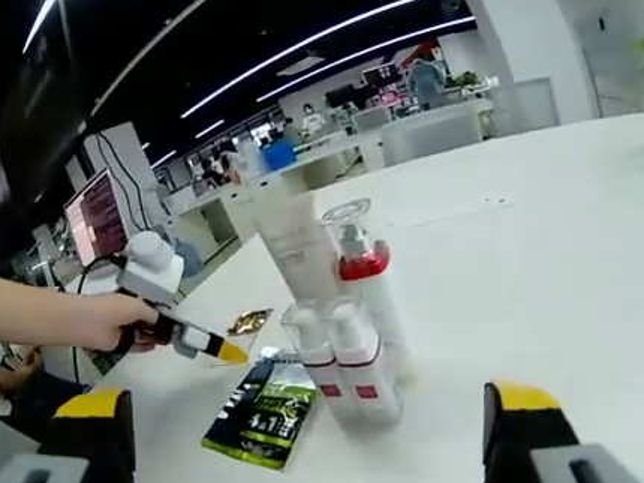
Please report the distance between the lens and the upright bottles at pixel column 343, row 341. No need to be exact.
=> 198 mm
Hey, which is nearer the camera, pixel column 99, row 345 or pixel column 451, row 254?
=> Pixel column 99, row 345
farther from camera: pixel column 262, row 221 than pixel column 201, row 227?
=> No
